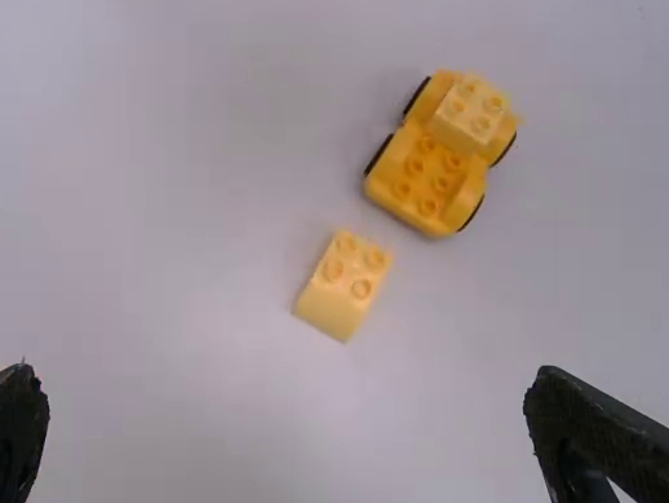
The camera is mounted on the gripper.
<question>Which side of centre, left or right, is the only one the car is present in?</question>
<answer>right</answer>
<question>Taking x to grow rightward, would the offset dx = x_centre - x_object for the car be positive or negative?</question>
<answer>negative</answer>
